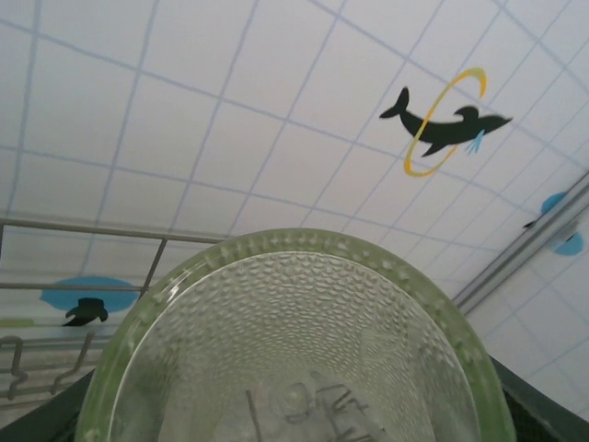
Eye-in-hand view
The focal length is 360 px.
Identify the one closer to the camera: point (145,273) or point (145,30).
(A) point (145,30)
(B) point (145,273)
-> A
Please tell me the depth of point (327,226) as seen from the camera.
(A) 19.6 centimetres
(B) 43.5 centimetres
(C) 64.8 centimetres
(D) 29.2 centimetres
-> B
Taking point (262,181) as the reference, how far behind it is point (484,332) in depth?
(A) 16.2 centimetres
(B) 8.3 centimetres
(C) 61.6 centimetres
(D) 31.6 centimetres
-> D
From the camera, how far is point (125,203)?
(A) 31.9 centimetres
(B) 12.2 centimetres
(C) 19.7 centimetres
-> A
